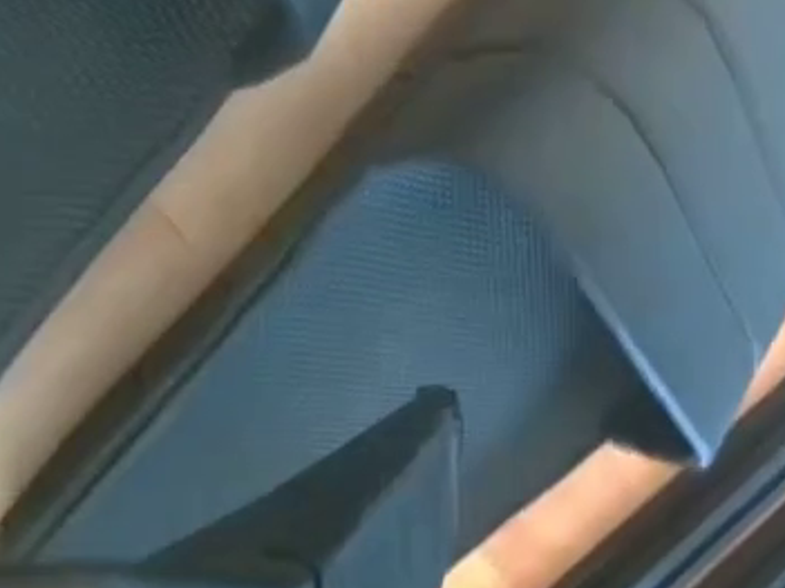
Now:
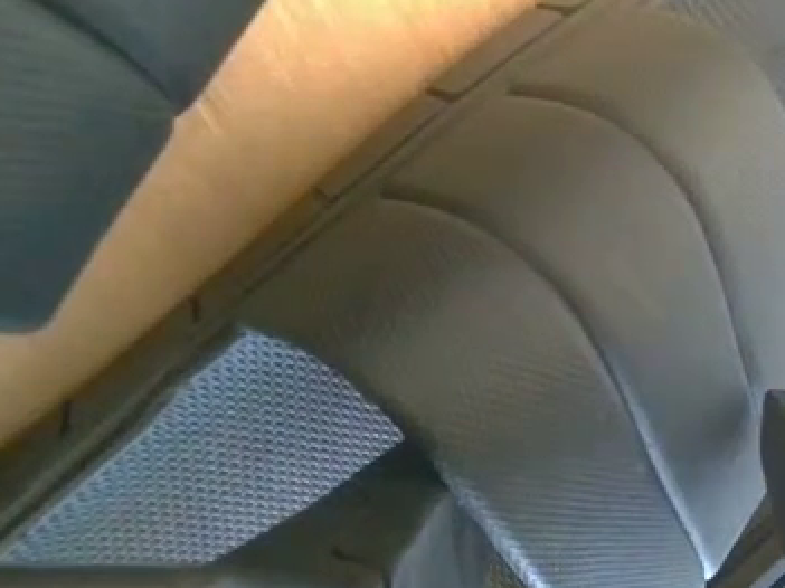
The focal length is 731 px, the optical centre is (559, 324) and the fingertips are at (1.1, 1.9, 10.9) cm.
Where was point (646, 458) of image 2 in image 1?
[705, 262]
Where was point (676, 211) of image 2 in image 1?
[700, 41]
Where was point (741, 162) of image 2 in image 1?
out of view
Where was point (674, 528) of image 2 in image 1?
[738, 306]
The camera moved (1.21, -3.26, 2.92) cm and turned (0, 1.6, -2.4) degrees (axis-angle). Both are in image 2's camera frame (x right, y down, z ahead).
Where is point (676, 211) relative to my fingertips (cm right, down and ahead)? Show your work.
Match in image 1: (700, 41)
Lens distortion: small
Corrected for the turn = (700, 41) rotated by (0, -1.6, 2.4) degrees = (691, 48)
Shift in y = 48 - 211 = -163 px
Pixels from centre = 48 - 324 = -276 px
Depth = (focal length * move down - pixels from centre * move ahead) / shift = (731 * (-3.26) - (-276) * 2.92) / (-163) = (-2383.06 - (-805.92)) / (-163) = -1577.14 / (-163) = 9.7 cm
Right of the camera = (x - centre x) * depth / focal length = (676 - 559) * 9.7 / 731 = 1.6 cm
Down from the camera = (y - centre y) * depth / focal length = (211 - 324) * 9.7 / 731 = -1.5 cm
From the fingertips = (right, down, depth) - fingertips = (1.6, -1.5, 9.7) - (1.1, 1.9, 10.9) = (0.5, -3.4, -1.2) cm
Between the fingers? no
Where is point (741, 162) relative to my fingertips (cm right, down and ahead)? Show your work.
Match in image 1: out of view, so can't triangulate
Depth: about 10.5 cm
Right of the camera = (x - centre x) * depth / focal length = (741 - 559) * 10.5 / 731 = 2.6 cm
Down from the camera = (y - centre y) * depth / focal length = (162 - 324) * 10.5 / 731 = -2.3 cm
From the fingertips = (right, down, depth) - fingertips = (2.6, -2.3, 10.5) - (1.1, 1.9, 10.9) = (1.5, -4.2, -0.4) cm
Between the fingers? no
